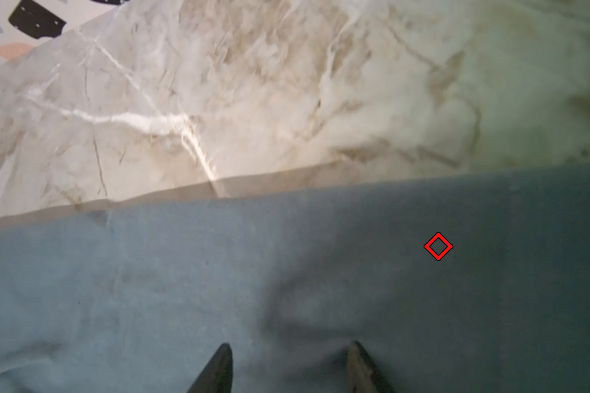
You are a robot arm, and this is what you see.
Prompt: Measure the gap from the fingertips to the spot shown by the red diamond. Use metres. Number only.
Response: 0.069

